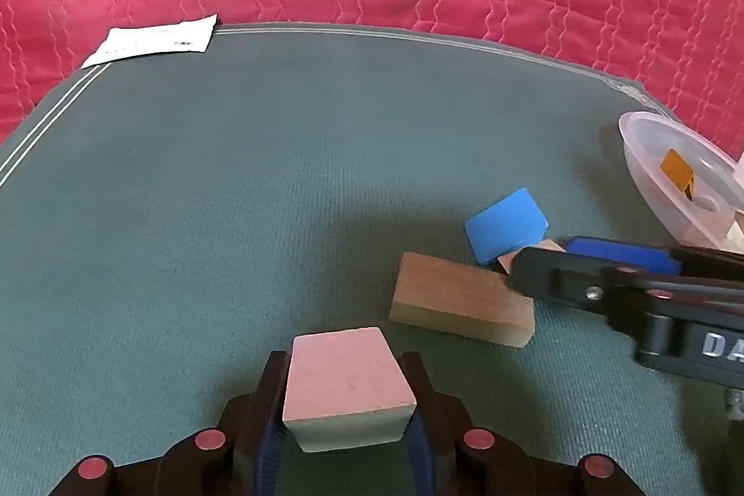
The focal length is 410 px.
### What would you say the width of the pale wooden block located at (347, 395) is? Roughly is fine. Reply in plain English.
About 31 millimetres, judging by the image.

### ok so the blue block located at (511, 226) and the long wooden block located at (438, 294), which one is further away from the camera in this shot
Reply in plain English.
The blue block, it's more distant.

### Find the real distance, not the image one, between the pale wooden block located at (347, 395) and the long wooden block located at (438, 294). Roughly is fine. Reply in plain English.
I'd say 71 millimetres.

